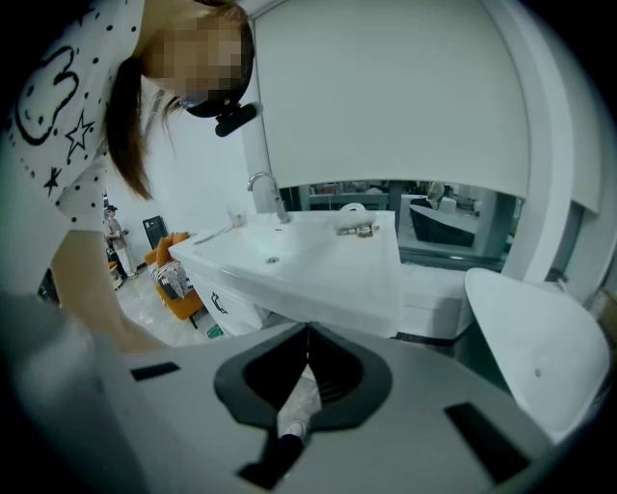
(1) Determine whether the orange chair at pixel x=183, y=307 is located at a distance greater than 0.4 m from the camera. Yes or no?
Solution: yes
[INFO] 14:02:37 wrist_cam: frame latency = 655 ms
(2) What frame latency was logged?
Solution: The logged frame latency was 655 ms.
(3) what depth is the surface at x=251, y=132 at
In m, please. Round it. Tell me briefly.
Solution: Depth: 0.72 m.
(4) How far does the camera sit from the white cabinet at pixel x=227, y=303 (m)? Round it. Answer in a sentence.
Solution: It's 0.54 m away.
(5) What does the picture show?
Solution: A fisheye view from a gripper shows a white sink with a metal faucet, a person in a patterned white top leaning in, and a large pale blind behind.
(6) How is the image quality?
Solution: Slightly soft, with dark fisheye edges.
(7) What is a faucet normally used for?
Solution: It is used to turn a flow of water on and off.
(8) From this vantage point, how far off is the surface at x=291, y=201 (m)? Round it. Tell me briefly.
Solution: Close to 1.14 m.
